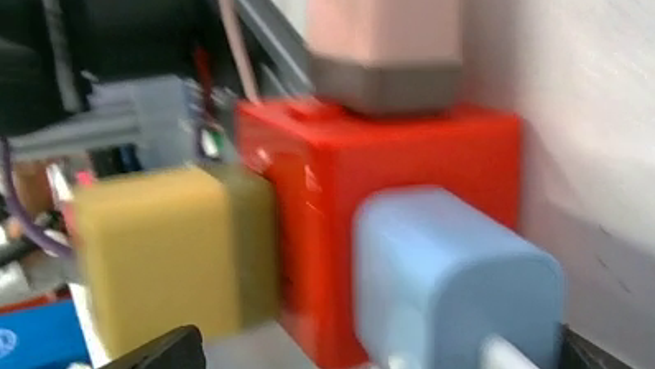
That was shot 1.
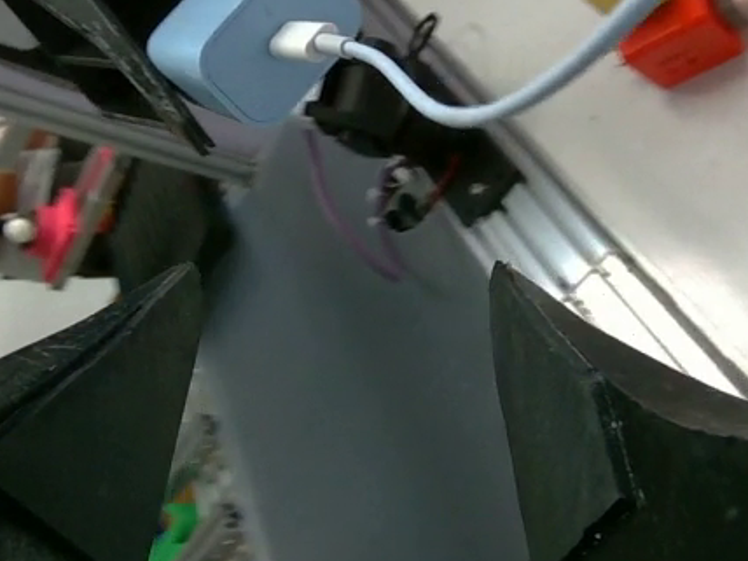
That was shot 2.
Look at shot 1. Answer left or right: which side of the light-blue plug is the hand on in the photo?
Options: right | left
left
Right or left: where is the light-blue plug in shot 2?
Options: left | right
left
